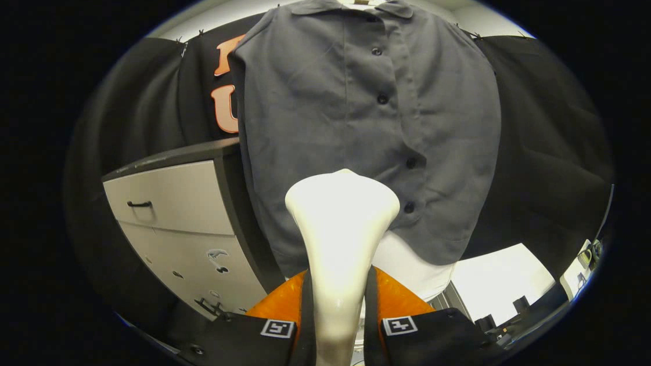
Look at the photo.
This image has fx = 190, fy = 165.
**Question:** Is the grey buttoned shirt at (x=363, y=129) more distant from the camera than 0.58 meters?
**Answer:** No.

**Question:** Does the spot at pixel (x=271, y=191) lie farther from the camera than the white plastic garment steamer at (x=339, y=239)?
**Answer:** Yes.

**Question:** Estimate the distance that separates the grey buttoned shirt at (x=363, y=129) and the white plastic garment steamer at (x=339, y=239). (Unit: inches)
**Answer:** 7.1 inches.

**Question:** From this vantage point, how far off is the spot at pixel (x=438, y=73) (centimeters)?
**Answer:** 21.3 centimeters.

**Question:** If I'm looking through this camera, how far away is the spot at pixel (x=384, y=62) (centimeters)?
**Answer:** 21.4 centimeters.

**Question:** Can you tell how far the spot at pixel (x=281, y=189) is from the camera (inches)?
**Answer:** 10.6 inches.

